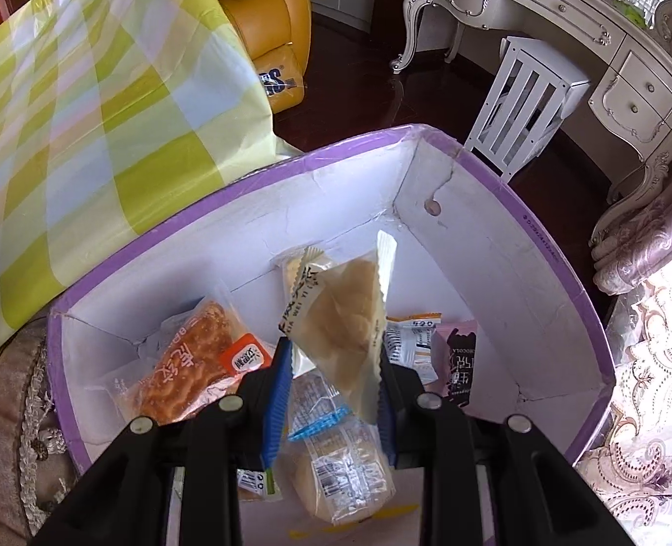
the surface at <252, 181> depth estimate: 17 centimetres
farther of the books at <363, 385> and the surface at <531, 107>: no books in view
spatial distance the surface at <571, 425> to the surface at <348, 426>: 16 centimetres
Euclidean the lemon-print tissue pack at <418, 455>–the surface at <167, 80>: not in this picture
